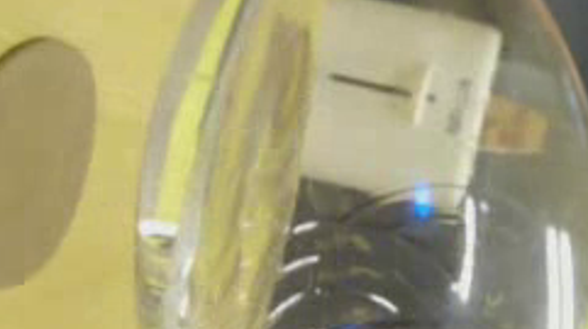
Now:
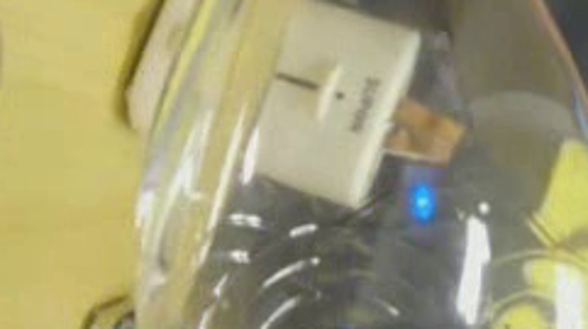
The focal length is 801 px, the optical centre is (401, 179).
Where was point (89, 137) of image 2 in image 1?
hidden
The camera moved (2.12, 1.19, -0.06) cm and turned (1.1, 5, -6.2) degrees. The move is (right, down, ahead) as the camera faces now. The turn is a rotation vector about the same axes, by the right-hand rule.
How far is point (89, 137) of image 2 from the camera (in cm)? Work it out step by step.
Match in image 1: hidden, so can't triangulate
Depth ≈ 43.0 cm
